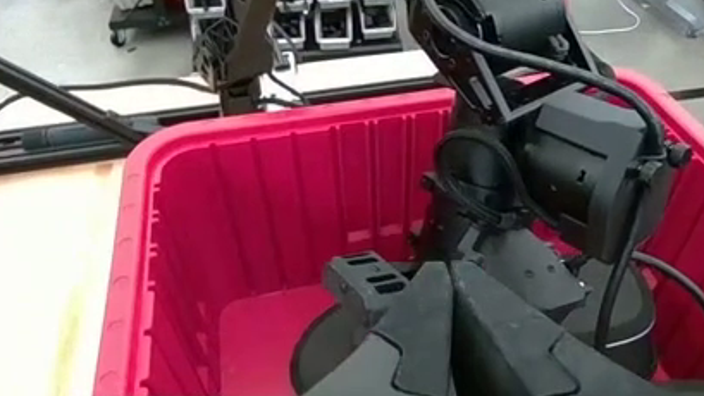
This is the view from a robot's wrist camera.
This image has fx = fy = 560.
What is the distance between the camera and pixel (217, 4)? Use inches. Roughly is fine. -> Pixel (217, 4) sits about 92 inches away.
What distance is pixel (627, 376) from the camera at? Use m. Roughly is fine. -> About 0.06 meters.
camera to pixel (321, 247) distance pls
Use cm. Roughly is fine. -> The depth is 54 centimeters.
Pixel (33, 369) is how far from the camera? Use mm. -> 523 millimeters or so.
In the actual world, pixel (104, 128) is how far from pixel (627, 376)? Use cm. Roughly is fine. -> About 74 centimeters apart.
